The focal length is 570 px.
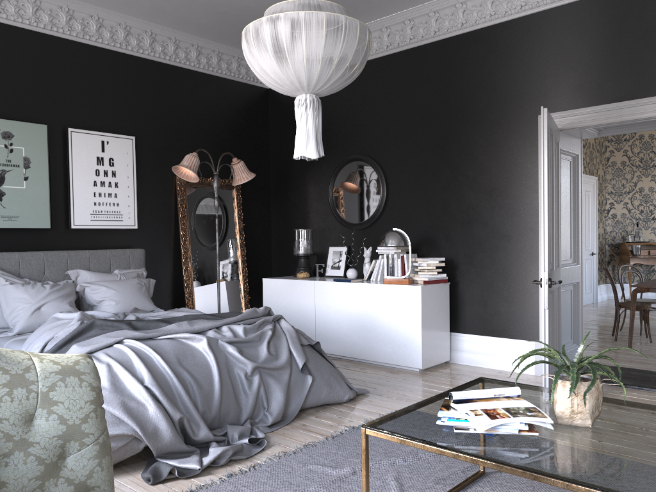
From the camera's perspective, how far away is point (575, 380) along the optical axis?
7.69 feet

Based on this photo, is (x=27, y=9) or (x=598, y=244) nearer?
(x=27, y=9)

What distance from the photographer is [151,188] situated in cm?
671

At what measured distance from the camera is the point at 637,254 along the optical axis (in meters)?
11.3

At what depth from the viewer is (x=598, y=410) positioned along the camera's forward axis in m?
2.37

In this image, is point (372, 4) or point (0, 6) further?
point (372, 4)

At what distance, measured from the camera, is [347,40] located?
10.4 feet

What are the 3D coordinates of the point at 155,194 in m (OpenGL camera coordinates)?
(-2.05, 0.75, -6.75)

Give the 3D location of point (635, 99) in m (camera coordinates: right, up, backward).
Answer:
(2.67, 1.37, -4.92)

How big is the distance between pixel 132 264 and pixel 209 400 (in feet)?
9.83

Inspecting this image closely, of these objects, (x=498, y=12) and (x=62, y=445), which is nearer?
(x=62, y=445)

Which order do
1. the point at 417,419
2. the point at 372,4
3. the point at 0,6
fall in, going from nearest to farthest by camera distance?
the point at 417,419 < the point at 0,6 < the point at 372,4

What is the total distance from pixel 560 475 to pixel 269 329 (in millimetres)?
2912

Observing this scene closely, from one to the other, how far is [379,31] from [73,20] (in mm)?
3346

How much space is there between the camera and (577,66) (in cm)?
524

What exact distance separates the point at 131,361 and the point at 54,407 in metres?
1.83

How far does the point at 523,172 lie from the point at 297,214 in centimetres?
319

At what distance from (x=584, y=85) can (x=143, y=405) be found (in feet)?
15.1

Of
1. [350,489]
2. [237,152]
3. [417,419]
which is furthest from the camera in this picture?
[237,152]

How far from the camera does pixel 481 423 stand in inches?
86.0

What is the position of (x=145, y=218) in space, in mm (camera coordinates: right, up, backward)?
(-2144, 452, -6657)

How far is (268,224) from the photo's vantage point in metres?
8.08

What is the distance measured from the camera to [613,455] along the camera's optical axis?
2060 millimetres
